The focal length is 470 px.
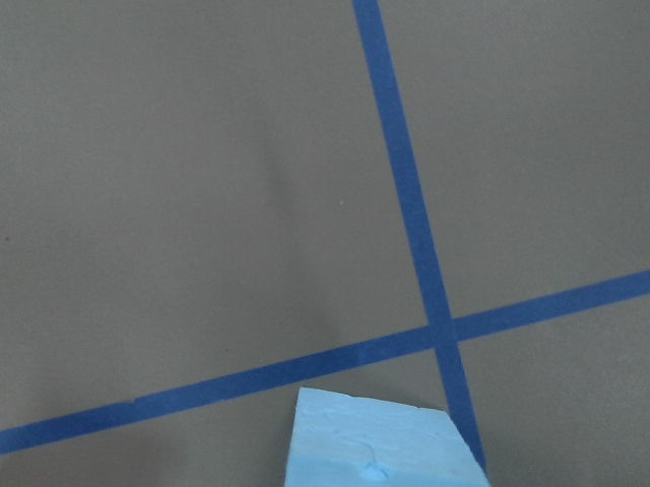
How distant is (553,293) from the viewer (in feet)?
0.654

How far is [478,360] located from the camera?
0.655ft

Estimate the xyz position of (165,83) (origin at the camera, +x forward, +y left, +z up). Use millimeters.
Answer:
(192, 65, 66)

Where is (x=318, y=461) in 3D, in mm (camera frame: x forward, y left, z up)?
(133, 2, -61)

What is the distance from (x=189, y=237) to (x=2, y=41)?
0.110 metres

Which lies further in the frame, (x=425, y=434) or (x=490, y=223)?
(x=490, y=223)

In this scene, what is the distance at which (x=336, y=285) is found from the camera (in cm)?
19.7

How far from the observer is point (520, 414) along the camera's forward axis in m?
0.201

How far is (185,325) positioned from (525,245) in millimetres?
146

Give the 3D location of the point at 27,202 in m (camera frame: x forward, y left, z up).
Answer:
(0.193, 0.122, 0.018)

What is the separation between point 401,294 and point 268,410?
0.074m

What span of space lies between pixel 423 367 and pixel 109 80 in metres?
0.176

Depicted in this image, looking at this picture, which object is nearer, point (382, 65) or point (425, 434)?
point (425, 434)

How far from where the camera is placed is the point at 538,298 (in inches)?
7.84

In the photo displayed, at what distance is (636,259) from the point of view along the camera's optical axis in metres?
0.199

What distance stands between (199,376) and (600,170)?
18.9cm

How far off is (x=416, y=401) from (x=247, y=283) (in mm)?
87

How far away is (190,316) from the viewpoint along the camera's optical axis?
19.7cm

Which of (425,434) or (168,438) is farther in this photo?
(168,438)

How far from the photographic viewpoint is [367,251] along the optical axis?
19.7cm

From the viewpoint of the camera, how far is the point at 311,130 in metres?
0.194
